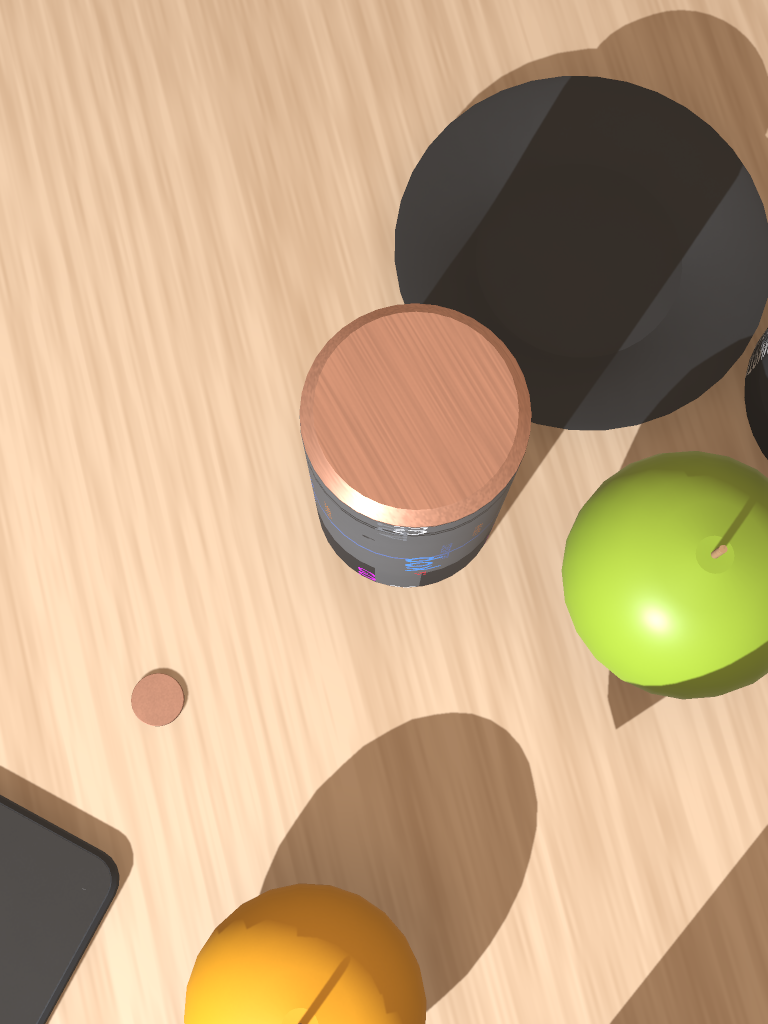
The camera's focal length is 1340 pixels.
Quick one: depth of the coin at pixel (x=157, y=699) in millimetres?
Along the camera's viewing axis, the coin at pixel (x=157, y=699) is 479 millimeters out.
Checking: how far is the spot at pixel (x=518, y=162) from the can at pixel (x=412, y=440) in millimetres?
The segment joining the spot at pixel (x=518, y=162) and the can at pixel (x=412, y=440) has a length of 188 millimeters.
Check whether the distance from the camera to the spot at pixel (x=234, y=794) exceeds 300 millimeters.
Yes
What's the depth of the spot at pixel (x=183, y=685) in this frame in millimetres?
The z-distance from the camera to the spot at pixel (x=183, y=685) is 482 millimeters.
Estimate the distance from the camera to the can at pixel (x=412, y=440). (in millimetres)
The range from the camera to the can at pixel (x=412, y=440) is 375 millimeters.
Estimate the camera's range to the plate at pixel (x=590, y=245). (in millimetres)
By my estimate, the plate at pixel (x=590, y=245) is 513 millimeters from the camera.
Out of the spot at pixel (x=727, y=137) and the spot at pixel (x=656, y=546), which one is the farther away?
Out of the spot at pixel (x=727, y=137) and the spot at pixel (x=656, y=546), the one further from the camera is the spot at pixel (x=727, y=137).
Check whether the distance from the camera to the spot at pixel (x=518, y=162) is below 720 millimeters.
Yes
